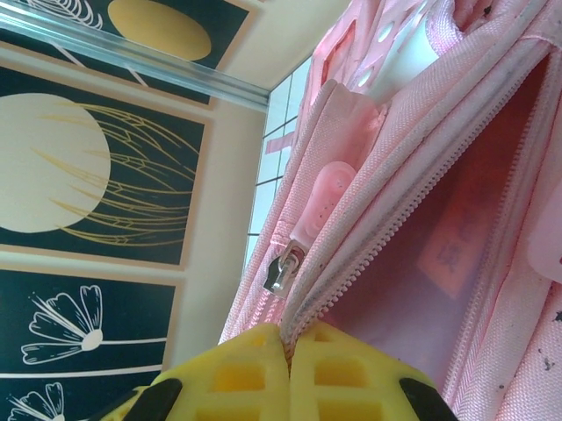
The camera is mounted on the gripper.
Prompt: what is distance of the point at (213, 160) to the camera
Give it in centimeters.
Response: Looking through the camera, the point at (213, 160) is about 75 cm away.

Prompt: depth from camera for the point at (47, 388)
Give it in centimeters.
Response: Relative to the camera, the point at (47, 388) sits at a depth of 61 cm.

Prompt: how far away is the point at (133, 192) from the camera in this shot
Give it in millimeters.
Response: The depth of the point at (133, 192) is 684 mm.

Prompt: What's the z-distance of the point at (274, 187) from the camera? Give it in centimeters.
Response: The camera is separated from the point at (274, 187) by 61 cm.

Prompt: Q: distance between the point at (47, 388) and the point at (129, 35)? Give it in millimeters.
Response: The distance of the point at (47, 388) from the point at (129, 35) is about 656 mm.

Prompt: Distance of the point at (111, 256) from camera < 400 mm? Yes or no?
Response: no

